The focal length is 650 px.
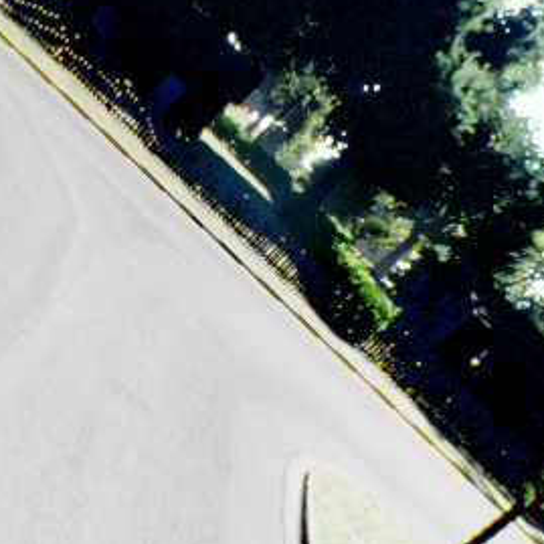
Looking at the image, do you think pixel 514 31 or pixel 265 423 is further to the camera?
pixel 514 31

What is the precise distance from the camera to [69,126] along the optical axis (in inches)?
638

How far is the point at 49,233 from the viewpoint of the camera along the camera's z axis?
31.1ft

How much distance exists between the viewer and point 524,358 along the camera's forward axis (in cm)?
3912

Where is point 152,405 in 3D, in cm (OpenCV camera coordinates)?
(-151, 165, 794)

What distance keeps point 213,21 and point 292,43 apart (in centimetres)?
835

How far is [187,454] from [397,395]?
56.2 ft

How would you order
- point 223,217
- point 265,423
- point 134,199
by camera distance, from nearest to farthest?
1. point 265,423
2. point 134,199
3. point 223,217

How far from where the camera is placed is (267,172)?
65470mm

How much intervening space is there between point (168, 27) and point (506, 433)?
101ft

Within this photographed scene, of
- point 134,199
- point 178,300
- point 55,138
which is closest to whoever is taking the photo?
point 178,300

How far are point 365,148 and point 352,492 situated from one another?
125ft

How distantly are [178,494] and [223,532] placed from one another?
662mm

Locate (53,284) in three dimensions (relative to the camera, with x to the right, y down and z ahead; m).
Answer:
(-2.91, 0.16, 8.27)

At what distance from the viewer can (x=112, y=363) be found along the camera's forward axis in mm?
7923

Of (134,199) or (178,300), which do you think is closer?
(178,300)

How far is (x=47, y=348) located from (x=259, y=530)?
3308mm

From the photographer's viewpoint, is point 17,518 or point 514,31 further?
point 514,31

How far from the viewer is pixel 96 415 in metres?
6.69

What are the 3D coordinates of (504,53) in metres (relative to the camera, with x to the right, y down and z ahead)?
(14.68, -14.10, 43.41)

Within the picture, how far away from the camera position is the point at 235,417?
9.79m

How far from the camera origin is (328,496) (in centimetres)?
1013

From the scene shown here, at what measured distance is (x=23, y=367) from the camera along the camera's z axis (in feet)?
20.6
